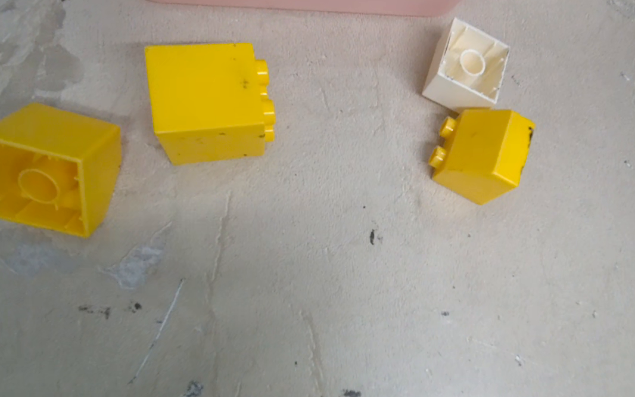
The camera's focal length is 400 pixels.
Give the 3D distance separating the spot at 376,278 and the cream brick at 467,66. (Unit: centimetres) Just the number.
10.6

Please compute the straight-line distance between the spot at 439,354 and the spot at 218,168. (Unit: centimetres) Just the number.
12.5

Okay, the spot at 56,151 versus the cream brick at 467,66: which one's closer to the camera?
spot at 56,151

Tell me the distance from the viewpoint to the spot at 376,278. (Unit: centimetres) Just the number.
17.8

